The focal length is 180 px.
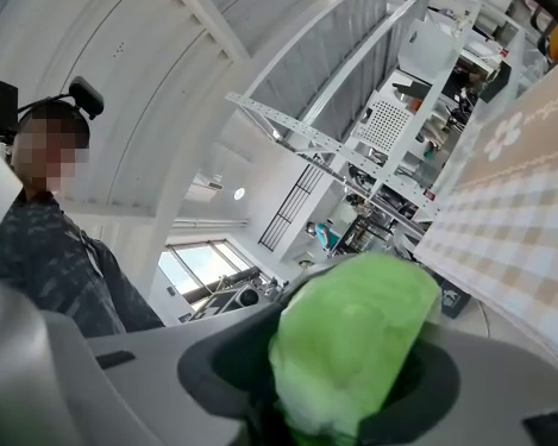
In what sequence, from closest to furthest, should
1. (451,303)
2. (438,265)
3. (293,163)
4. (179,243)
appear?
(438,265) → (451,303) → (179,243) → (293,163)

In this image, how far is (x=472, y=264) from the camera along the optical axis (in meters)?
0.212

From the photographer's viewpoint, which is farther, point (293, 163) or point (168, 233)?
point (293, 163)

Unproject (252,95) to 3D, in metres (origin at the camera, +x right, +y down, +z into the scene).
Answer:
(-0.170, -0.700, 0.879)

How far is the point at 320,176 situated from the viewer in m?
6.778

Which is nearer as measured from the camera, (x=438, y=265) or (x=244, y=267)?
(x=438, y=265)

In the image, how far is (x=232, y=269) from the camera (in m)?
5.953

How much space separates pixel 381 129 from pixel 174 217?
217.4 cm

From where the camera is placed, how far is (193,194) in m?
5.449

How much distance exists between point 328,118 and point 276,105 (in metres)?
0.434

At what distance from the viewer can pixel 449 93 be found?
2.040 m

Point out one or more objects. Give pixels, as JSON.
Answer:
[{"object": "cabbage", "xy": [350, 345]}]

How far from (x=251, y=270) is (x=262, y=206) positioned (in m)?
2.747

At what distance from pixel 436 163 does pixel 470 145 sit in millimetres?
3330

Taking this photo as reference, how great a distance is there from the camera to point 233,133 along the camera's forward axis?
5.749 meters

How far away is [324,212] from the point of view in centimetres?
704.4

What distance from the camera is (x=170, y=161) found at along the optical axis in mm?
1781

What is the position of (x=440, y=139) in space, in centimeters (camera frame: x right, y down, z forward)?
(317.1, -170.2, 246.6)
